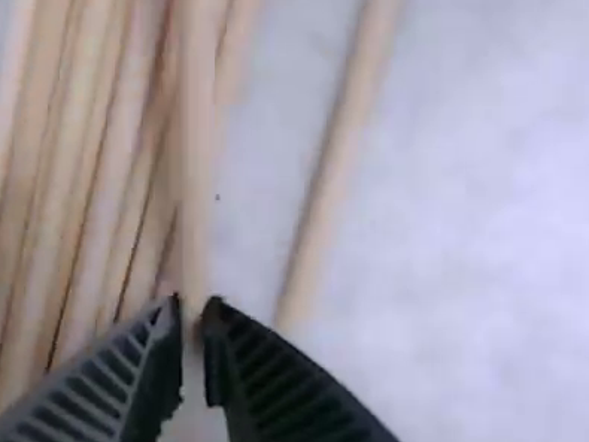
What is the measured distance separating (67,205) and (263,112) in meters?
0.046

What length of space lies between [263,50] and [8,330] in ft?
0.281

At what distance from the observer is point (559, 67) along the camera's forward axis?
0.413 feet

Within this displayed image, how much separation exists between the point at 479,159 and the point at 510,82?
1.5cm

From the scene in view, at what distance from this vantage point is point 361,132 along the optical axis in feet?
0.432

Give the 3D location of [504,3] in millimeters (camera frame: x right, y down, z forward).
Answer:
(37, -38, 123)

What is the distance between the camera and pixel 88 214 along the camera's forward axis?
0.459ft

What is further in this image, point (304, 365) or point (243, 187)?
point (243, 187)

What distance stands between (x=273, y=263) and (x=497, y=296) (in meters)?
0.045

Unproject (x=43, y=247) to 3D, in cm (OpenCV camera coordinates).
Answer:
(-5.4, 0.6, 14.1)

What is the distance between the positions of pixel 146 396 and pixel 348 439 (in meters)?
0.031

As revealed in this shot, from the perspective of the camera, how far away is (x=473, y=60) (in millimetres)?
126

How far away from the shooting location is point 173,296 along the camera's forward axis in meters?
0.131

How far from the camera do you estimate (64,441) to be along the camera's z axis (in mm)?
91

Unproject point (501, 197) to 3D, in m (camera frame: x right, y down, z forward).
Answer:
(0.039, -0.005, 0.134)

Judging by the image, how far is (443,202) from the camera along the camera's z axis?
0.135 meters

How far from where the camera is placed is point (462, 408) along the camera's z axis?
149mm

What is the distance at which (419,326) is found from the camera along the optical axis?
144 mm

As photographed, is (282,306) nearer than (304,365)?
No

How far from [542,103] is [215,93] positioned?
2.38 inches
